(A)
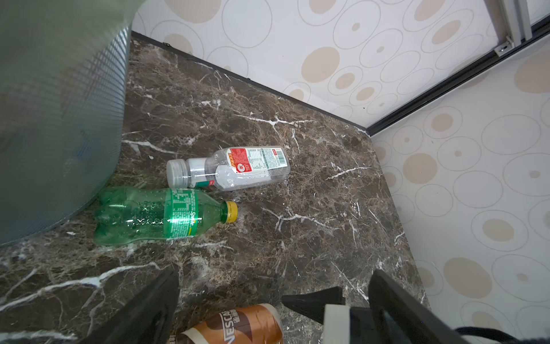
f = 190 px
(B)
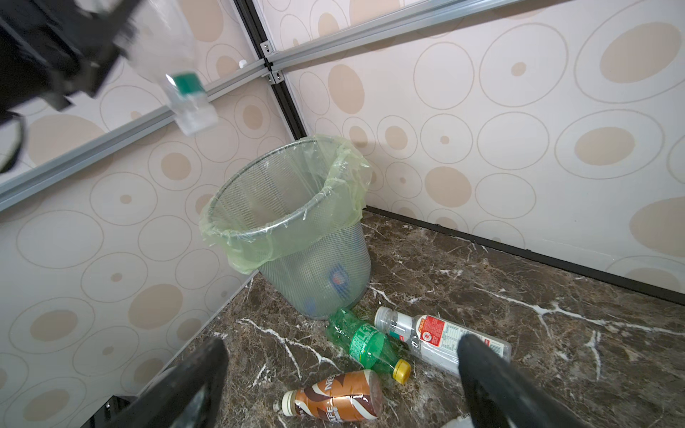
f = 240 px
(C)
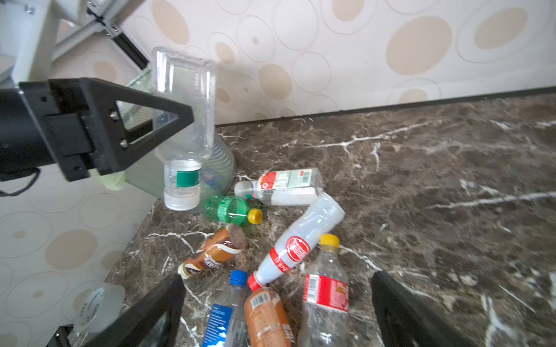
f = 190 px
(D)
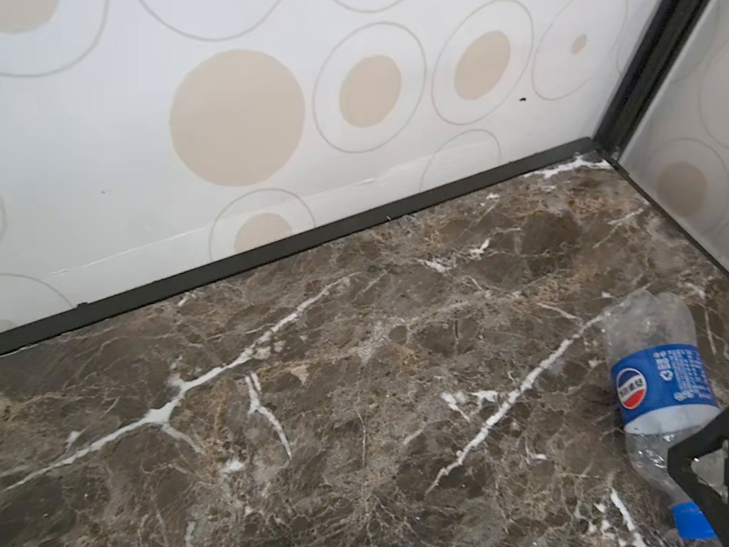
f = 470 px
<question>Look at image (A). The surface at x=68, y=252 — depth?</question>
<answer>Somewhere near 20.9 cm.</answer>
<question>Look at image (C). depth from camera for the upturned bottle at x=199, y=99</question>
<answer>About 19.7 cm from the camera.</answer>
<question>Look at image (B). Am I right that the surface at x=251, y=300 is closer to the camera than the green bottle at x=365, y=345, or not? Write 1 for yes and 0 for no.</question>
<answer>0</answer>
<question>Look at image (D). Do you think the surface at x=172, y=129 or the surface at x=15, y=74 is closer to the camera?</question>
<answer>The surface at x=15, y=74 is closest.</answer>
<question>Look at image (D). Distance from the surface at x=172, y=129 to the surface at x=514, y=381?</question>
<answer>The distance is about 31.2 cm.</answer>
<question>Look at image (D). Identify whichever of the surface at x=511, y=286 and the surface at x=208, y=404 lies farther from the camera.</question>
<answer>The surface at x=511, y=286 is the farther one.</answer>
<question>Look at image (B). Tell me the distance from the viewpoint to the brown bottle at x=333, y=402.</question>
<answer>About 35.5 cm from the camera.</answer>
